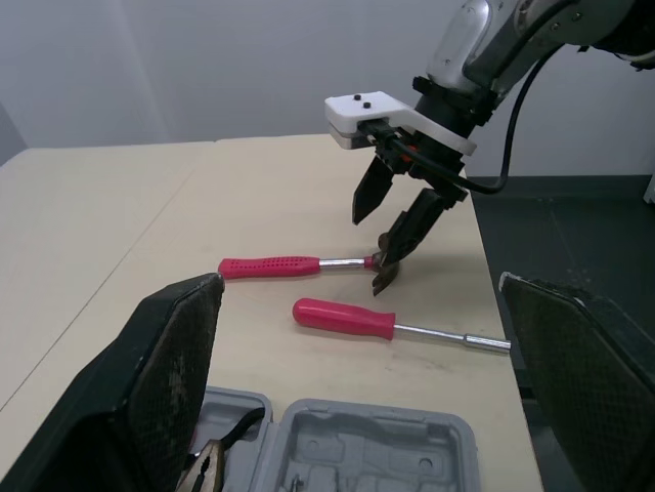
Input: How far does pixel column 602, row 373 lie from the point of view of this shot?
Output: It's roughly 6.6 cm from the lens.
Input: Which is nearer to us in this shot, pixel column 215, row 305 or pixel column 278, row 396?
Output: Pixel column 215, row 305.
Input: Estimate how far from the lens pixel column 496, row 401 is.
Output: Close to 27.1 cm.
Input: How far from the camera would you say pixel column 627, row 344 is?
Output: 6.3 cm.
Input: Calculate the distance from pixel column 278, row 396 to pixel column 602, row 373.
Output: They're about 25.4 cm apart.
